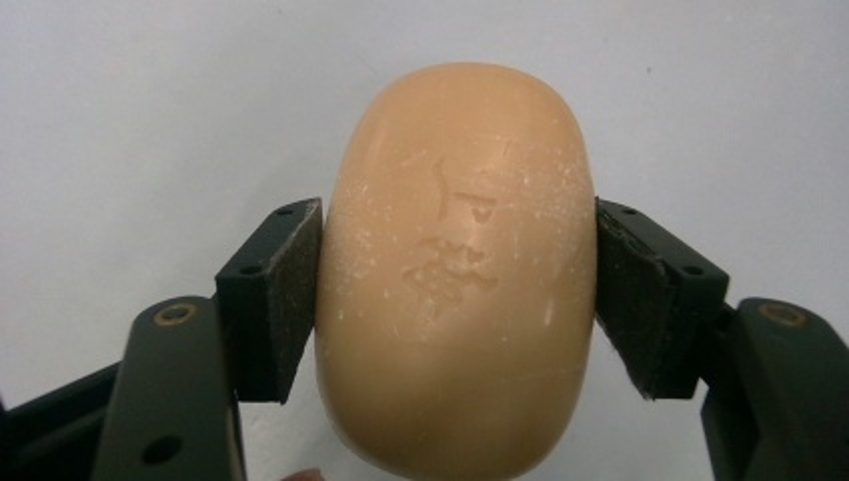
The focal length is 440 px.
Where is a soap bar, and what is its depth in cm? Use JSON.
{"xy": [457, 267], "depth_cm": 8.0}
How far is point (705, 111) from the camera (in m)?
0.164
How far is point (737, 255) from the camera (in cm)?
15.6
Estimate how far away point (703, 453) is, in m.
0.146
